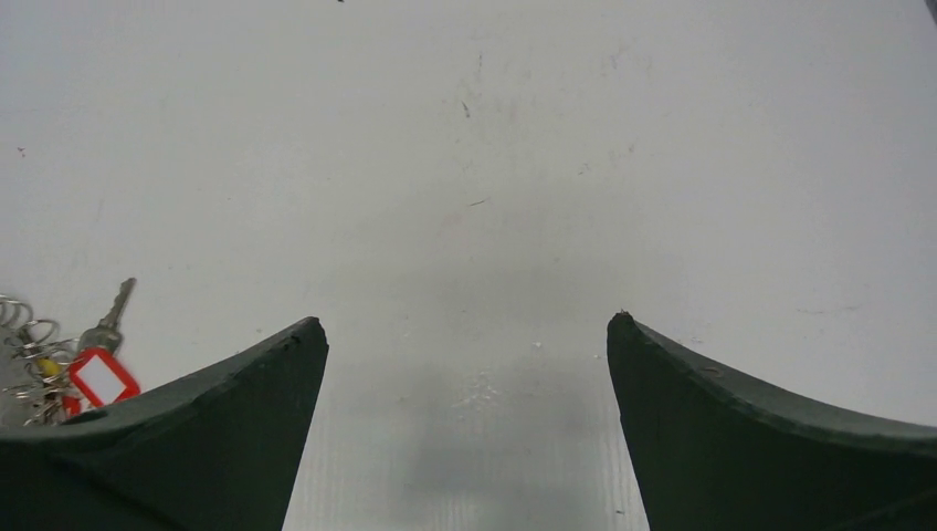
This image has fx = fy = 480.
Question: Should the end effector go left or right so it's aligned with the red tag at (102,378)? Tell me briefly.
Answer: For alignment with the red tag at (102,378), the direction of travel is left.

Question: Compute the distance along the gripper's forward axis from the finger tips to the red tag at (102,378). Tell me briefly.
Answer: The approach-axis offset between the TCP and the red tag at (102,378) is 4.1 cm.

